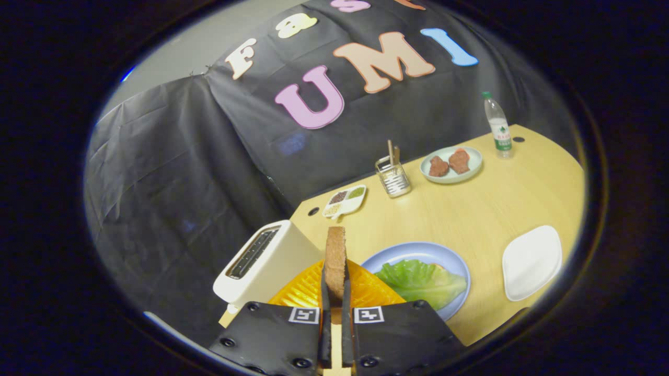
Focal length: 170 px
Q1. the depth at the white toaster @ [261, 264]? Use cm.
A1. Approximately 20.8 cm.

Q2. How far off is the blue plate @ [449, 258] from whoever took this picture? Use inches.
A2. About 8.4 in from the camera.

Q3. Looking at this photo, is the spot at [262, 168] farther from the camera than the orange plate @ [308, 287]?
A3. Yes

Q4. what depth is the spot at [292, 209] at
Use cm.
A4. Approximately 101.2 cm.

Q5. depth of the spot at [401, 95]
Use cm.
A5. It's roughly 58.8 cm from the lens.

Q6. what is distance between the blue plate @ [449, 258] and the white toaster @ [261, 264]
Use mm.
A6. It comes to 287 mm.

